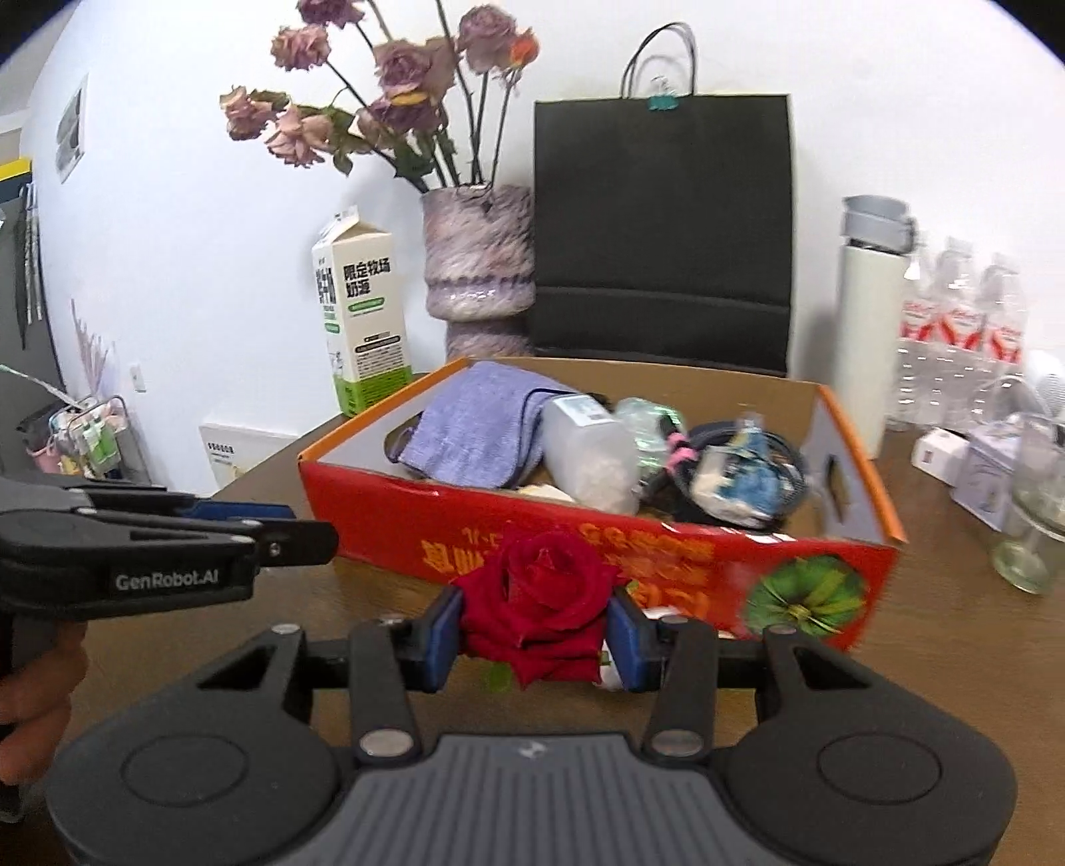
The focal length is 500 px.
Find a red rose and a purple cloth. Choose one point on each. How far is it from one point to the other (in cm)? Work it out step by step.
Red rose: pixel (534, 611), depth ≈ 12.3 cm
Purple cloth: pixel (478, 431), depth ≈ 36.5 cm
Offset across the image ≈ 8.1 cm
Depth offset = 36.5 - 12.3 = 24.2 cm
Total distance = sqrt(offset across the image^2 + depth offset^2) = sqrt(8.1^2 + 24.2^2) = 25.5 cm
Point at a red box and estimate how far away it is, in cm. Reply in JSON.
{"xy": [819, 575], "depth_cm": 18.6}
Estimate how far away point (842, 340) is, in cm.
35.5
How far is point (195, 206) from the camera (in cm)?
73.4
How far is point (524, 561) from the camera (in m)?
0.14
